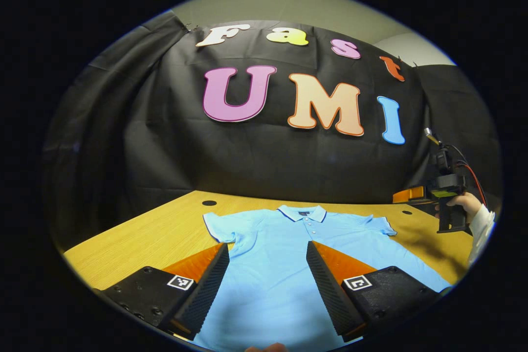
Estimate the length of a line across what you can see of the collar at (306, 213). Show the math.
Actual span ≈ 14.5 cm
Edges: (281, 213), (326, 214)
Apparent span = √((326 − 281)² + (214 − 213)²) = 45 px
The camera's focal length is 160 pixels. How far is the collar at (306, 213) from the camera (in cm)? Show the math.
Depth = focal length × actual span / apparent span = 160 × 14.5 / 45 = 51.6 cm
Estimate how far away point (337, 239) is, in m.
0.328
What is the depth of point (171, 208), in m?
0.439
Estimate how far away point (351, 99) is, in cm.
54.6
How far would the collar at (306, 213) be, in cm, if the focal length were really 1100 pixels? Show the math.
Depth = focal length × actual span / apparent span = 1100 × 14.5 / 45 = 354.4 cm
